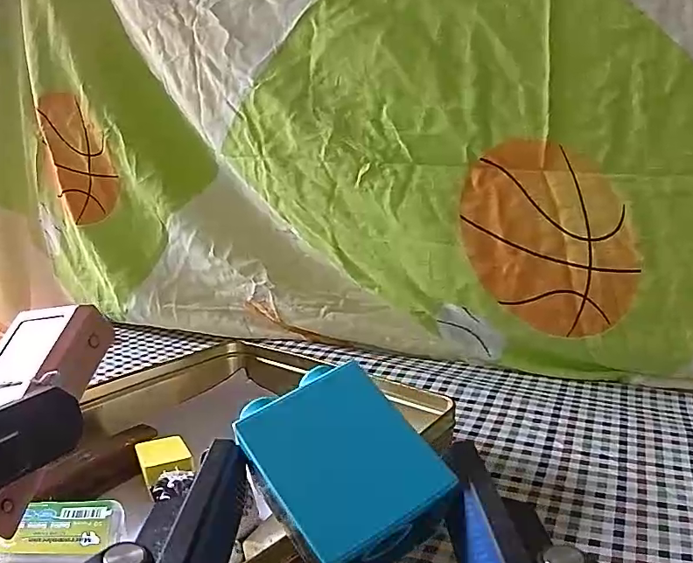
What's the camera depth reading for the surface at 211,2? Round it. The depth is 18 inches.
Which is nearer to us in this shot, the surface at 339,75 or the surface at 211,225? That would be the surface at 339,75.
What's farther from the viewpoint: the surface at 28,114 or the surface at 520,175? The surface at 28,114, it's more distant.
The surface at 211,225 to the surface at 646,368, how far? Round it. About 17 inches, straight-line.
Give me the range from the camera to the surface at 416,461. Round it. Estimated at 4 inches.
